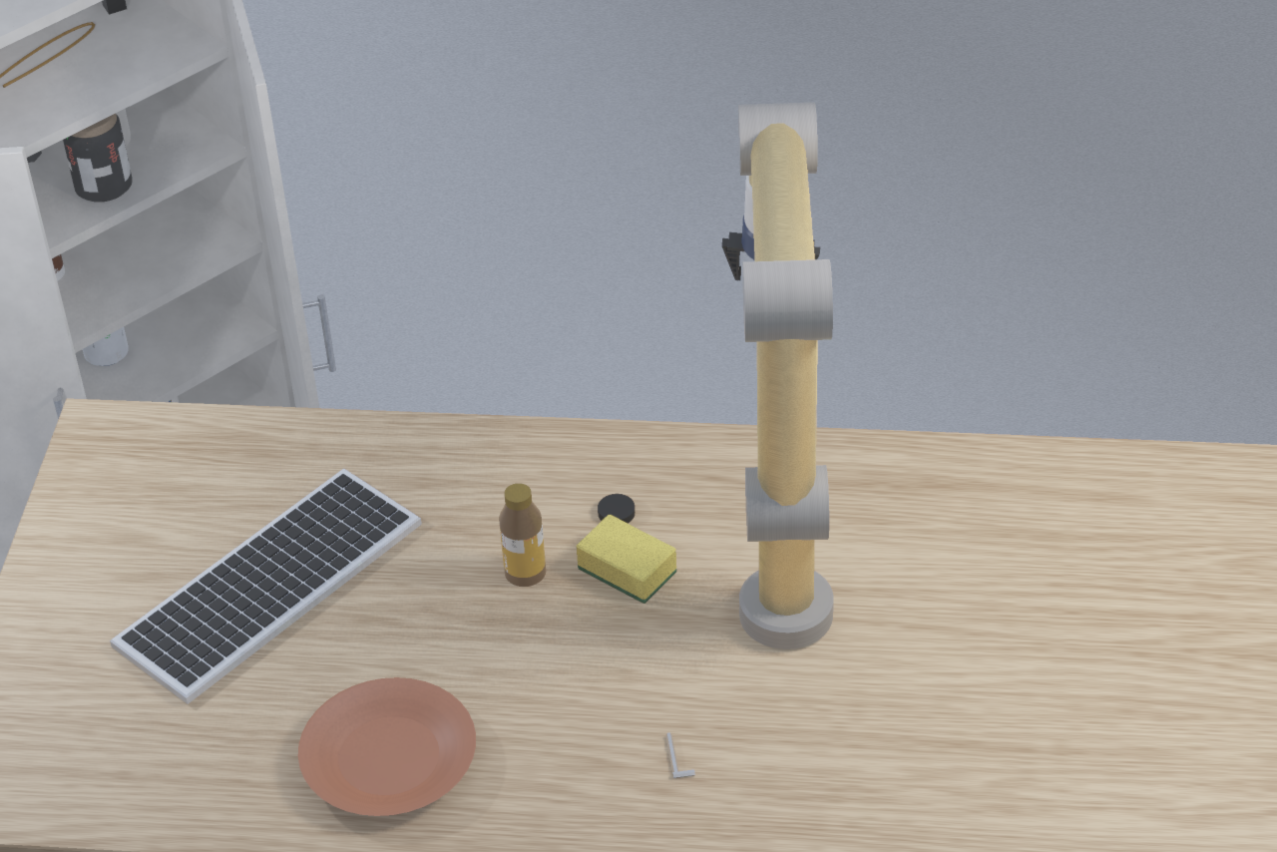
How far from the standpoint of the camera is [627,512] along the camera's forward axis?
116.98 inches

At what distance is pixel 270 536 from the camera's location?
295.6 cm

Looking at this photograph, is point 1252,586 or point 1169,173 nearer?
point 1252,586

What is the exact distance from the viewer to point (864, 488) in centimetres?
300.2

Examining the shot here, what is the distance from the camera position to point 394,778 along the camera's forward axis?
8.874ft

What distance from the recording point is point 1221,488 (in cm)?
298.0

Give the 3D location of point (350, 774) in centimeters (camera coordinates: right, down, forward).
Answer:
(-30.4, 36.8, 271.1)

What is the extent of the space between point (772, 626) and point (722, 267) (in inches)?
72.41

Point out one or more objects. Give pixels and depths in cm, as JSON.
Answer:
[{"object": "sponge", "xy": [627, 559], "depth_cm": 287.8}, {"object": "keyboard", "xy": [264, 585], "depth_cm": 289.9}]

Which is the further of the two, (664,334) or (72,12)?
(664,334)

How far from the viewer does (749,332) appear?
253.2 centimetres

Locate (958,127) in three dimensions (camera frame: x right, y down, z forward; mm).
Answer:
(604, -565, 4849)

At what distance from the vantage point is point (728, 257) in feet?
10.12

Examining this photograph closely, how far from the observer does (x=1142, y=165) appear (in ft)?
15.56

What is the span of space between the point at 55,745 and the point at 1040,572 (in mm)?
1103

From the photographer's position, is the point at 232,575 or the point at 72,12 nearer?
the point at 232,575

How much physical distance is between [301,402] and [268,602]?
118.7 centimetres

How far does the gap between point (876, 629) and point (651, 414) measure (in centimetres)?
149.9
